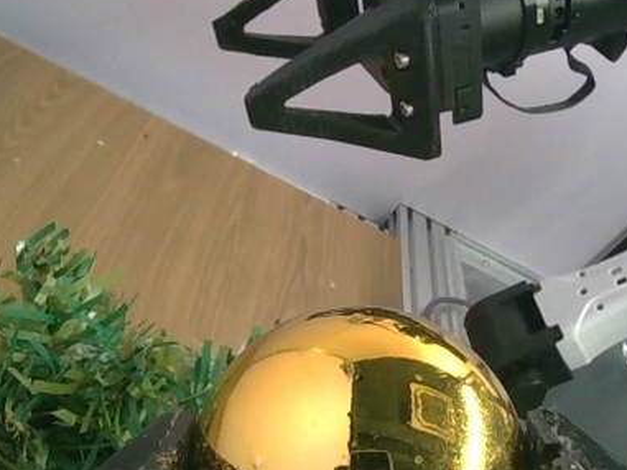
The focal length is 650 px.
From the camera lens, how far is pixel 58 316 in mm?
158

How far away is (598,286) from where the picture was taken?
0.485m

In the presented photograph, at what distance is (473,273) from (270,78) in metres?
0.612

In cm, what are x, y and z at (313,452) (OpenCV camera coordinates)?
(0.0, 2.6, 7.8)

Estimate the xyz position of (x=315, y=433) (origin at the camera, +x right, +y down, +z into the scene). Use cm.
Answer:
(0.0, 2.4, 8.0)

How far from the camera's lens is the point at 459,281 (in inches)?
30.42

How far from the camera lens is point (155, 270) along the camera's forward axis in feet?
1.800

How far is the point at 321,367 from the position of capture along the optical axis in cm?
8.6

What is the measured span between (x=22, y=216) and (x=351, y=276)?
1.040 feet

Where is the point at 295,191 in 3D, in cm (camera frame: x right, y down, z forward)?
(-2.0, -5.0, 73.7)

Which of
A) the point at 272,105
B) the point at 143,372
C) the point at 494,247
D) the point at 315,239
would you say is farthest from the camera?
the point at 494,247

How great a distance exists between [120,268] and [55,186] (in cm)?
9.6

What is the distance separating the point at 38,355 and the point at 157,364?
27 mm

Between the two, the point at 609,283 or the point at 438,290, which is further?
the point at 438,290

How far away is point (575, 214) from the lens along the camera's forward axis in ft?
2.686

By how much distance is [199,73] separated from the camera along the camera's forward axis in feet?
2.415

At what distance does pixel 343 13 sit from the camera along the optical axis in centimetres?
34.0

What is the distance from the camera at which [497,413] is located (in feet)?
0.288

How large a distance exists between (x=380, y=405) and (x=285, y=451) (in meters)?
0.013

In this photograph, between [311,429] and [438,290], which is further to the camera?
[438,290]

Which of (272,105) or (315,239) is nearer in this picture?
(272,105)

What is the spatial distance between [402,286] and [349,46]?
1.630 ft

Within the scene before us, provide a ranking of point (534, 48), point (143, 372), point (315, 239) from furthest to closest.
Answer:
point (315, 239) > point (534, 48) > point (143, 372)
